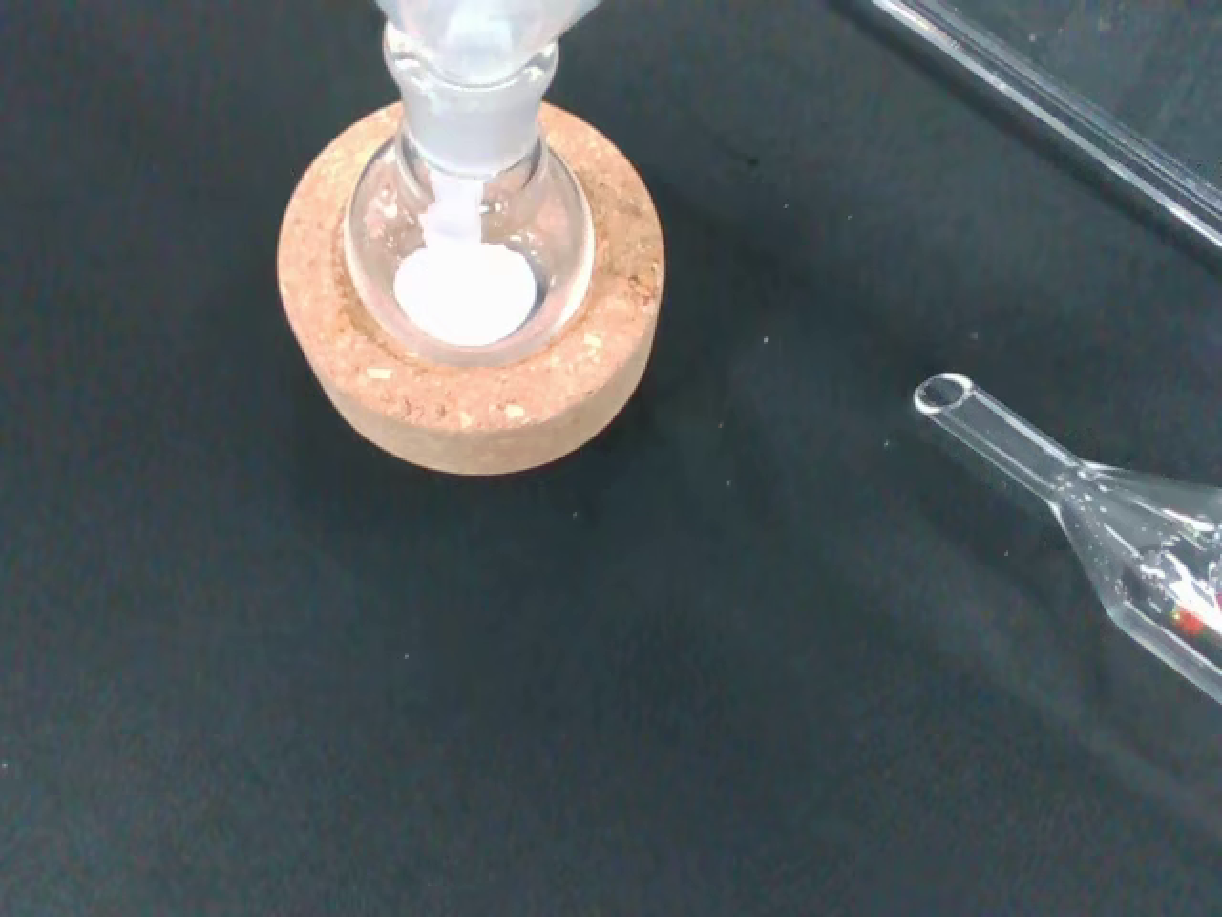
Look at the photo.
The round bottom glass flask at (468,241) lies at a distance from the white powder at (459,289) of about 13 millimeters.
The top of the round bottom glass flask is 89 millimeters above the tabletop.
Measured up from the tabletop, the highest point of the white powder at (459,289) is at 60 millimeters.
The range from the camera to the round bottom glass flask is 223 millimeters.
